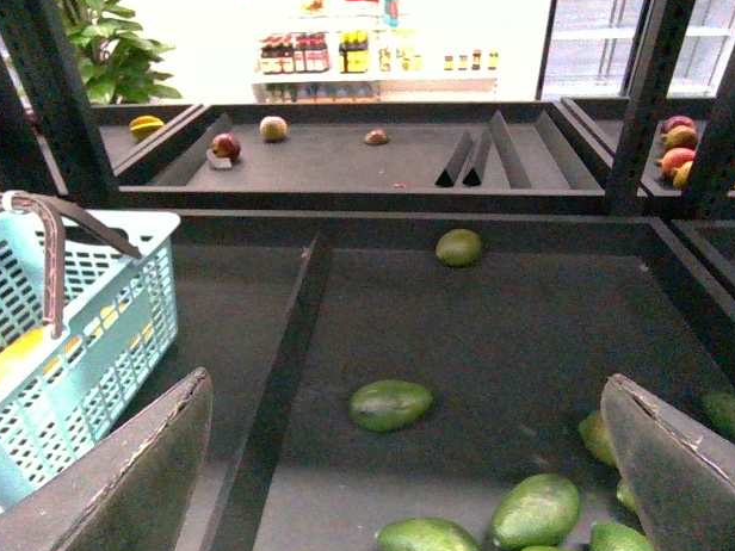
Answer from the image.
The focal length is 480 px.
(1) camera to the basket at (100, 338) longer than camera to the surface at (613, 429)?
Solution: Yes.
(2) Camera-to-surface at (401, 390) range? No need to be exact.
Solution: 58 centimetres.
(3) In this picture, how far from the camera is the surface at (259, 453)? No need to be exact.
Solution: 51 centimetres.
